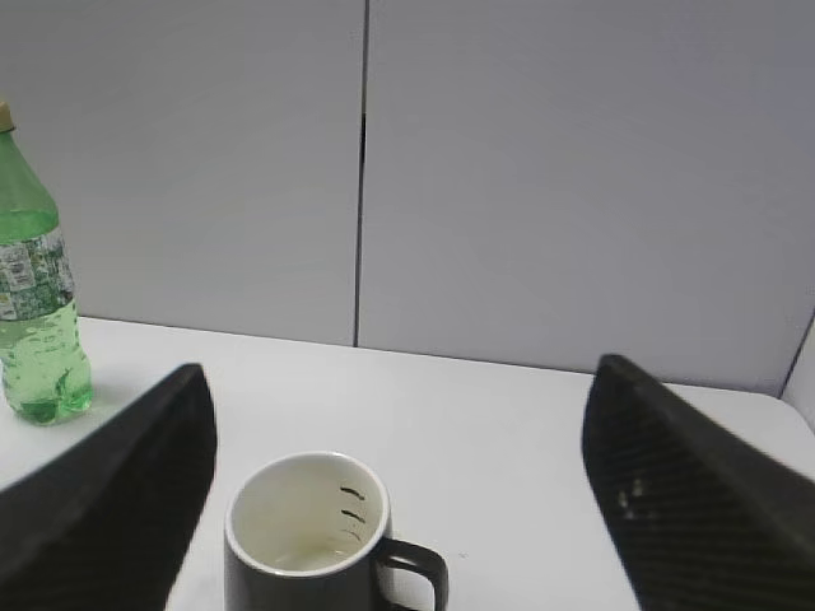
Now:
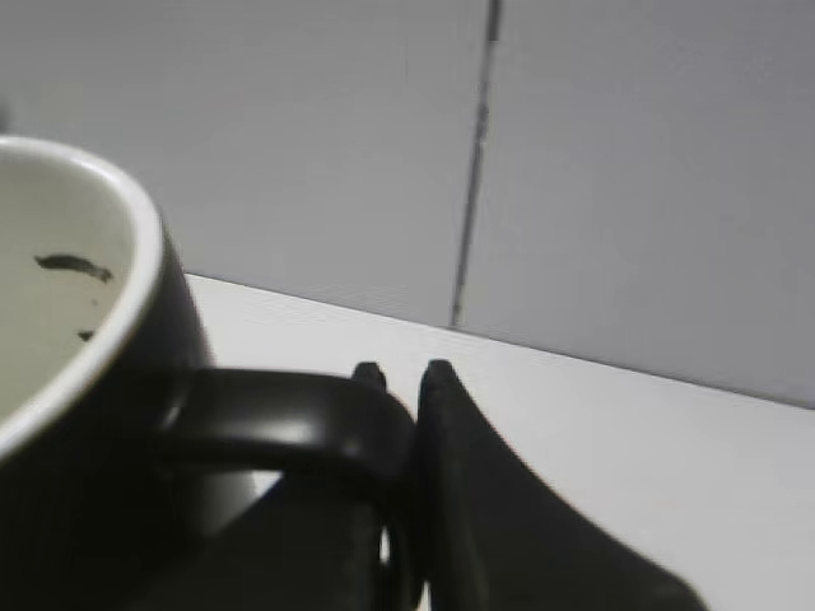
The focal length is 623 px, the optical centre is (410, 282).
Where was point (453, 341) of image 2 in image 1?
[357, 355]
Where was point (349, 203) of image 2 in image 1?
[279, 269]
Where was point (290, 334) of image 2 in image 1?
[246, 360]
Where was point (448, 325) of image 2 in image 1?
[352, 344]
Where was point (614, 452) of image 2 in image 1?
[454, 411]
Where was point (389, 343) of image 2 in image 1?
[313, 359]
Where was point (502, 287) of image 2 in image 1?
[385, 315]
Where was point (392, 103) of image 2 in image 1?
[300, 207]
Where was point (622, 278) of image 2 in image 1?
[456, 303]
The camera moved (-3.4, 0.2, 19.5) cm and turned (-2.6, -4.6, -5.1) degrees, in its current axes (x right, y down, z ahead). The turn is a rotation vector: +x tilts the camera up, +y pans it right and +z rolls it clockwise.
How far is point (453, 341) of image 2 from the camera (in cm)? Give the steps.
Match in image 1: (357, 355)
Lens distortion: small
With the camera's turn undone = (357, 355) rotated by (2.6, 4.6, 5.1) degrees = (402, 324)
Disparity in x = 402 - 453 = -51 px
Pixels from centre = 402 - 410 = -8 px
Depth = (focal length × move right - pixels from centre × move ahead) / disparity = (623 × (-3.4) - (-8) × 19.5) / (-51) = (-2118.2 - (-156)) / (-51) = -1962.2 / (-51) = 38.5 cm
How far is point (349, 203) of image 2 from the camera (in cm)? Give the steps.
Match in image 1: (279, 269)
Lens distortion: small
With the camera's turn undone = (279, 269) rotated by (2.6, 4.6, 5.1) degrees = (333, 232)
Disparity in y = 232 - 203 = 29 px
Pixels from centre = 232 - 282 = -50 px
Depth = (focal length × move down - pixels from centre × move ahead) / disparity = (623 × 0.2 - (-50) × 19.5) / 29 = (124.6 - (-975)) / 29 = 1099.6 / 29 = 37.9 cm
